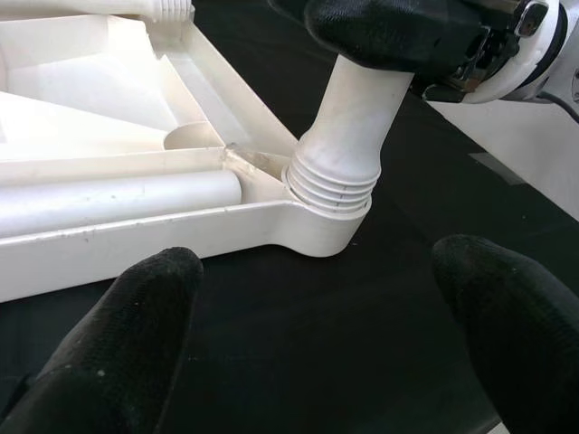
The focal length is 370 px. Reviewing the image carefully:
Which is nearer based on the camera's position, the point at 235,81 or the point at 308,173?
the point at 308,173

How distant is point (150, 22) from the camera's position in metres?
0.336

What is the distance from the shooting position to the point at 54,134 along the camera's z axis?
20.3cm

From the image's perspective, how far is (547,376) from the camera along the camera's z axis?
0.061 metres

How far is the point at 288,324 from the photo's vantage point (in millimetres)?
185

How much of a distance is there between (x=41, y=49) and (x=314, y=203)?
25.1 centimetres

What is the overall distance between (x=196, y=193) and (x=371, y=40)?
111 millimetres

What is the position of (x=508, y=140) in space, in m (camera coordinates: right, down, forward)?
(0.236, -0.084, 0.397)

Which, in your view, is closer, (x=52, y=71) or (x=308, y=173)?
(x=308, y=173)

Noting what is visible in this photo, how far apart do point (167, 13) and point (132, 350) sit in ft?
1.162

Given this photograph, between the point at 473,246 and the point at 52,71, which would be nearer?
the point at 473,246

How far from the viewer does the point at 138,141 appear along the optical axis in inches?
8.18

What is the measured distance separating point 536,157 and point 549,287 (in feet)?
1.233

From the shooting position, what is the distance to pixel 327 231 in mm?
203

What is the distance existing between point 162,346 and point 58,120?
18.7 centimetres

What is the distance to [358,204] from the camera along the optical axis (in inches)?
8.03

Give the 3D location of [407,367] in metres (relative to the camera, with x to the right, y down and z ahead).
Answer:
(0.058, 0.075, 0.185)

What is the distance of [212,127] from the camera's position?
0.742ft

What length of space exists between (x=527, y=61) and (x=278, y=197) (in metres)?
0.130

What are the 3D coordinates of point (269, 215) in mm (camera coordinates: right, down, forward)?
(-12, -1, 197)

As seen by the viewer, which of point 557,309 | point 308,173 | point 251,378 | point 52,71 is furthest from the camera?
point 52,71

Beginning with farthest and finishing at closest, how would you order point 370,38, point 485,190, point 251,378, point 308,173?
point 485,190, point 308,173, point 251,378, point 370,38

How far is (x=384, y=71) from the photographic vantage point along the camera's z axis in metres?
0.156
